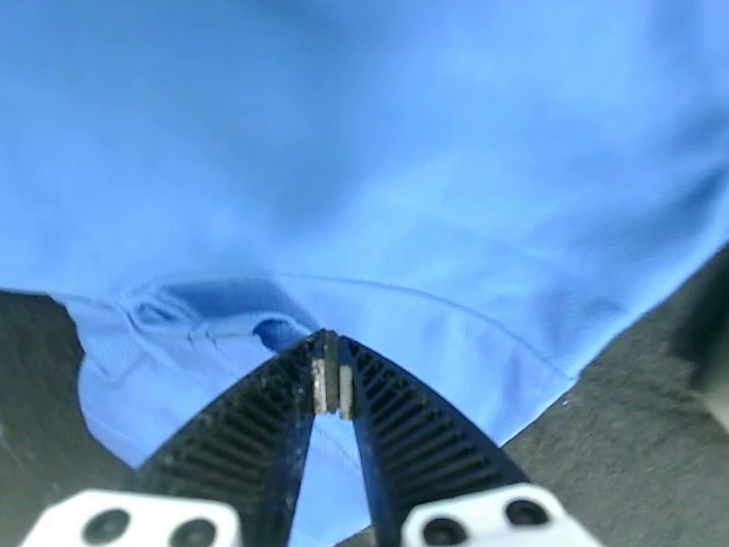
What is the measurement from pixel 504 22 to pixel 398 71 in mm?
27

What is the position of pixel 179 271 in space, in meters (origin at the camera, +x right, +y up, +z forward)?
(-0.054, 0.001, 0.155)

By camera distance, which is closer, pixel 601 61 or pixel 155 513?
pixel 155 513

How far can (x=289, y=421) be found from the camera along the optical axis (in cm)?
10.2

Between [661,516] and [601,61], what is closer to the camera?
[601,61]

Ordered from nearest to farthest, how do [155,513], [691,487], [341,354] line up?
[155,513], [341,354], [691,487]

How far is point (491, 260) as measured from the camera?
6.05 inches

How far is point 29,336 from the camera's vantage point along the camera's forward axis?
0.572ft

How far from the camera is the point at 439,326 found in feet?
0.51

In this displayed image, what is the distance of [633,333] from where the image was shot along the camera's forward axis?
16.3cm

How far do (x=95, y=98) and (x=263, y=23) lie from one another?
5.0 cm

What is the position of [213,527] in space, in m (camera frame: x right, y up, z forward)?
(-0.021, -0.035, 0.074)

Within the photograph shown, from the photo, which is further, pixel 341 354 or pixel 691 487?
pixel 691 487

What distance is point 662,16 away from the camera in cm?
12.4

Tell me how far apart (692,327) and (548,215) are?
6.0cm

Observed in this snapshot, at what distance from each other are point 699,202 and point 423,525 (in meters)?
0.12

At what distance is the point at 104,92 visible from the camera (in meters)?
0.14

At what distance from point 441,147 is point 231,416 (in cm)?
8.6

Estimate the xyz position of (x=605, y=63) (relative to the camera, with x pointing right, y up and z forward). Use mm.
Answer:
(59, 52, 129)

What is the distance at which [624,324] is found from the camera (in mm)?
158

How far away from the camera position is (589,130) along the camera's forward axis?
0.14 metres

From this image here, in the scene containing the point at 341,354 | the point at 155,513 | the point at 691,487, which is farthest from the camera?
the point at 691,487

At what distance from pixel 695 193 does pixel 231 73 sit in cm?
12.6
